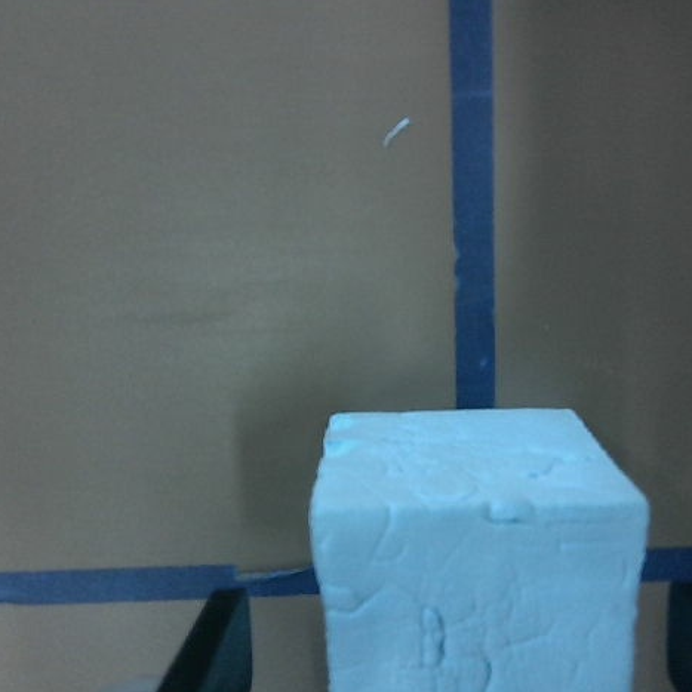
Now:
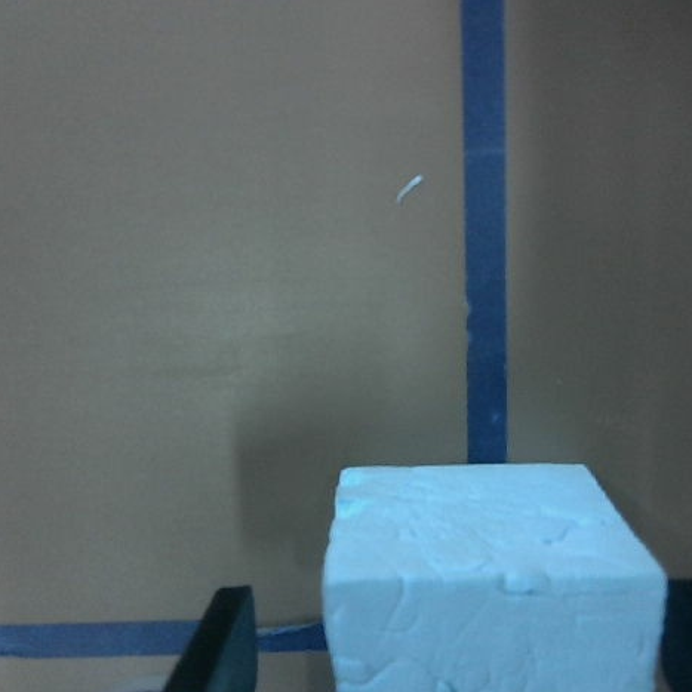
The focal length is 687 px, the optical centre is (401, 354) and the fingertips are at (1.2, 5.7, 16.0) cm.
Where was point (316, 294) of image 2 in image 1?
[304, 239]
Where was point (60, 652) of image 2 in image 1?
[53, 599]
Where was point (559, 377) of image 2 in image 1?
[547, 322]
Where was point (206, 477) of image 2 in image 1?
[198, 428]
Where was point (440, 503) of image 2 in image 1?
[428, 443]
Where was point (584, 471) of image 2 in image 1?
[571, 415]
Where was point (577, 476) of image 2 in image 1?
[564, 419]
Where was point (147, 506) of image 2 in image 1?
[139, 454]
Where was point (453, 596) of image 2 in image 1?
[439, 524]
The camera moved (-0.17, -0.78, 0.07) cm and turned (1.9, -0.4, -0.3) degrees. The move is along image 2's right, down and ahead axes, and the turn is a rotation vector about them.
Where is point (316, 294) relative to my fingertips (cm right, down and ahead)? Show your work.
In image 1: (304, 239)
Lens distortion: small
Without the rotation = (304, 239) rotated by (-1.9, 0.4, 0.3) degrees = (310, 262)
Parallax in y = 262 - 294 = -32 px
Pixels from centre = 262 - 354 = -92 px
Depth = (focal length * move down - pixels from centre * move ahead) / parallax = (687 * (-0.78) - (-92) * 0.07) / (-32) = (-535.86 - (-6.44)) / (-32) = -529.42 / (-32) = 16.5 cm
Right of the camera = (x - centre x) * depth / focal length = (316 - 401) * 16.5 / 687 = -2.0 cm
Down from the camera = (y - centre y) * depth / focal length = (294 - 354) * 16.5 / 687 = -1.4 cm
From the fingertips = (right, down, depth) - fingertips = (-2.0, -1.4, 16.5) - (1.2, 5.7, 16.0) = (-3.2, -7.1, 0.5) cm
Would closing now pinch that exact spot? no
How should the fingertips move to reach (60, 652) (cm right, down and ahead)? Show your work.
In image 1: (53, 599)
Lens distortion: small
Without the rotation = (53, 599) rotated by (-1.9, 0.4, 0.3) degrees = (53, 622)
Parallax in y = 622 - 652 = -30 px
Pixels from centre = 622 - 354 = 268 px
Depth = (focal length * move down - pixels from centre * move ahead) / parallax = (687 * (-0.78) - 268 * 0.07) / (-30) = (-535.86 - 18.76) / (-30) = -554.62 / (-30) = 18.5 cm
Right of the camera = (x - centre x) * depth / focal length = (60 - 401) * 18.5 / 687 = -9.2 cm
Down from the camera = (y - centre y) * depth / focal length = (652 - 354) * 18.5 / 687 = 8.0 cm
From the fingertips = (right, down, depth) - fingertips = (-9.2, 8.0, 18.5) - (1.2, 5.7, 16.0) = (-10.4, 2.3, 2.5) cm
Would closing now pinch that exact spot? no
